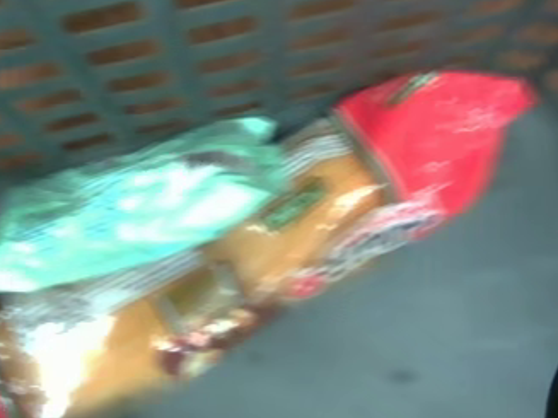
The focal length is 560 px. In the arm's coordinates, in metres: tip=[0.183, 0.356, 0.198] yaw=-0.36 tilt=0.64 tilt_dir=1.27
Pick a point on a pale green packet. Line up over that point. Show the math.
Pale green packet: at (125, 210)
Going straight down, the gripper lands at: (258, 331)
Offset right in the image ≈ -0.052 m
Offset up in the image ≈ 0.050 m
Image right, in the arm's axes = (cos(yaw), sin(yaw)) = (cos(-0.36), sin(-0.36)) = (0.936, -0.352)
Image up, in the arm's axes = (-sin(yaw), cos(yaw)) = (0.352, 0.936)
Move = offset right × image right + offset up × image up = -0.052 × (0.936, -0.352) + 0.050 × (0.352, 0.936) = (-0.031, 0.065) m
New position = tip + move = (0.183, 0.356) + (-0.031, 0.065) = (0.152, 0.421) m
Distance to move = √((-0.031)² + 0.065²) = 0.072 m
Lined up already (within 0.02 m)? 0.072 ≥ 0.02, so no
